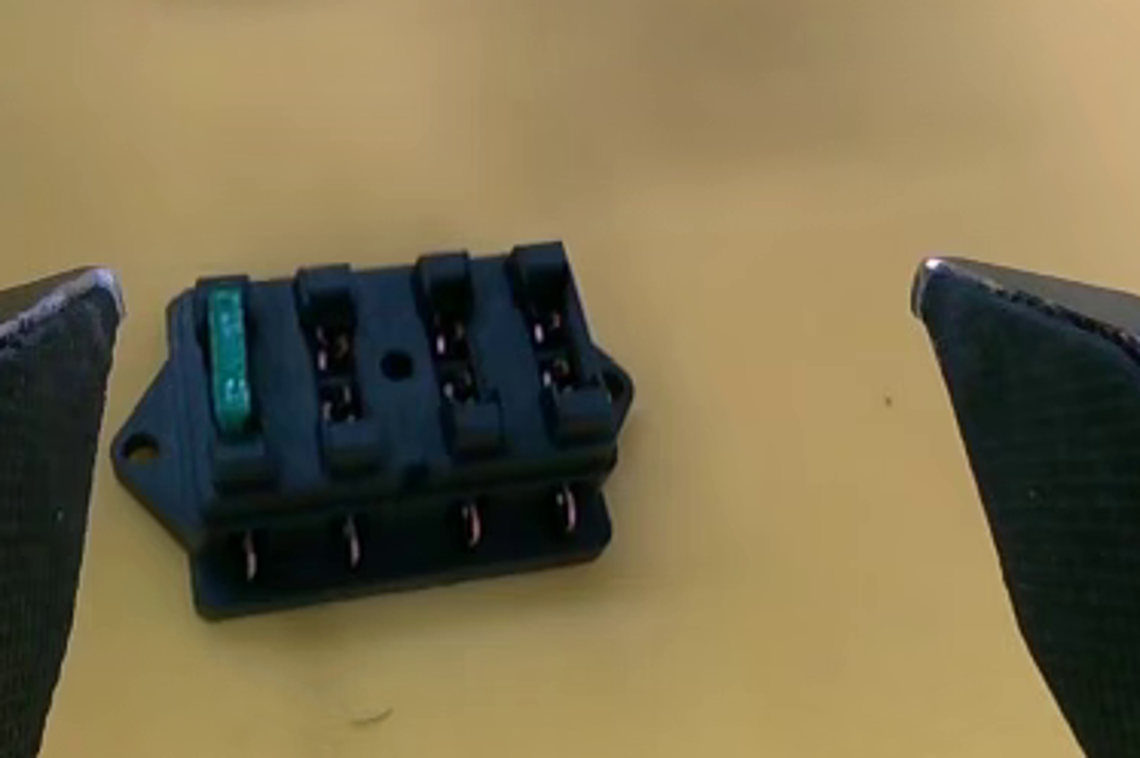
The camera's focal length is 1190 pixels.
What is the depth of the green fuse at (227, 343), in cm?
17.1
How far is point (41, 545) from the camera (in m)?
0.084
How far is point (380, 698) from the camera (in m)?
0.170
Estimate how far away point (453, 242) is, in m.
0.211
